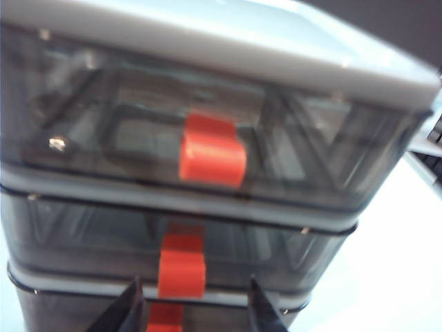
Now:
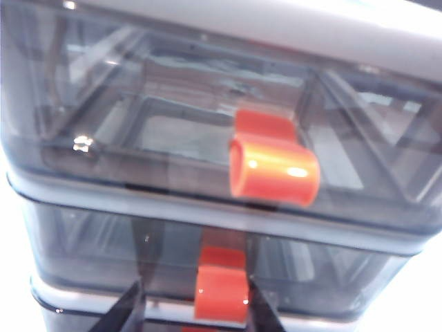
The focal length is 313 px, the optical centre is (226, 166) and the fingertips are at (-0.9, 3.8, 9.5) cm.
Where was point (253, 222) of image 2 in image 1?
[203, 205]
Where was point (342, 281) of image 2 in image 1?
[293, 261]
